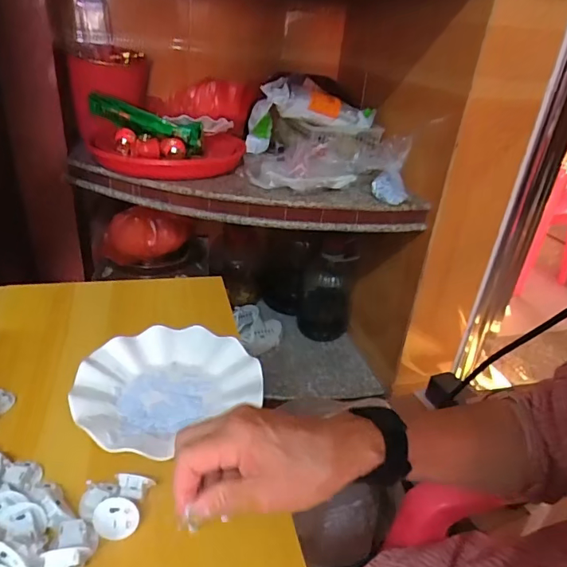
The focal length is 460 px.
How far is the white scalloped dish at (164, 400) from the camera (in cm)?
48.1
